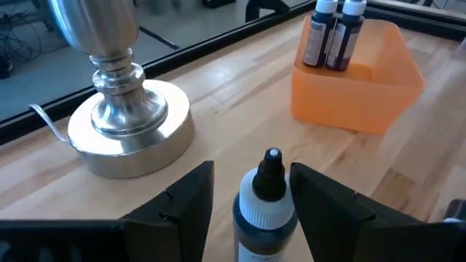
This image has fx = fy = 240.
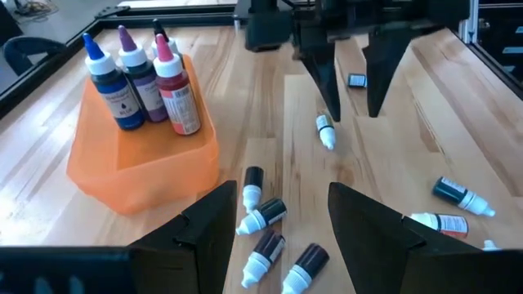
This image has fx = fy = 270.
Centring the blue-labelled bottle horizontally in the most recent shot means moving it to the right.
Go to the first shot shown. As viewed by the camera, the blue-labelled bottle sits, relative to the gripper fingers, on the right.
